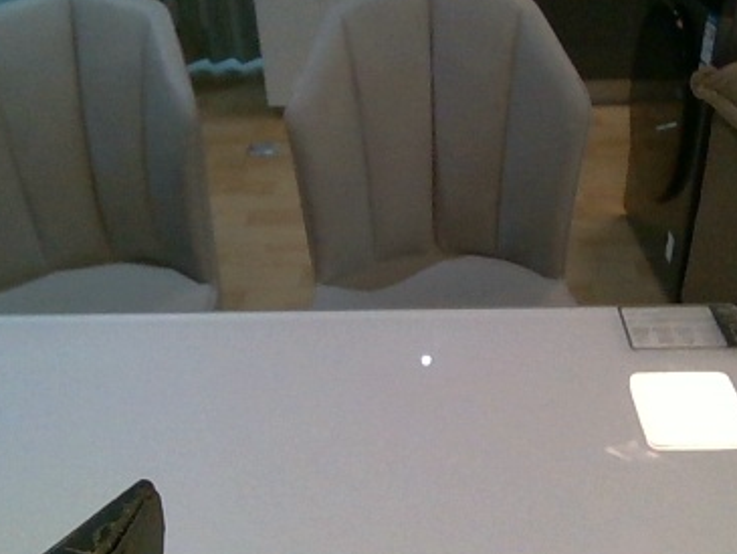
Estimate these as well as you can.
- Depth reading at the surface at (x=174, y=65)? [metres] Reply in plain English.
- Roughly 1.22 m.
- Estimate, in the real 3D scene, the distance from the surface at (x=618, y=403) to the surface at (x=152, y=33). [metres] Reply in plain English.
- Straight line: 0.88 m.
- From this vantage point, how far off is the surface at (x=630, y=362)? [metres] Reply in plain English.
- That's 0.74 m.
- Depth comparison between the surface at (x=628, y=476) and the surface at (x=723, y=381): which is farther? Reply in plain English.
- The surface at (x=723, y=381) lies farther out.
